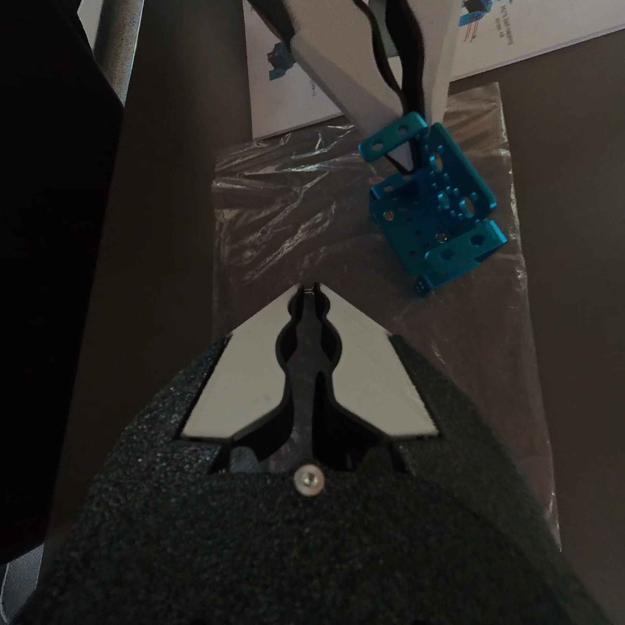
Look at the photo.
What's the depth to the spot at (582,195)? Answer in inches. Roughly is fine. 5 inches
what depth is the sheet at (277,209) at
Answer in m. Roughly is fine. 0.17 metres
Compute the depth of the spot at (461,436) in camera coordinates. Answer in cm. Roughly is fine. 6 centimetres
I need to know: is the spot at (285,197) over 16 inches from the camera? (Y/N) N
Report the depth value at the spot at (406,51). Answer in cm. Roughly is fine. 10 centimetres
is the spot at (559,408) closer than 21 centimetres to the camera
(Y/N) Y
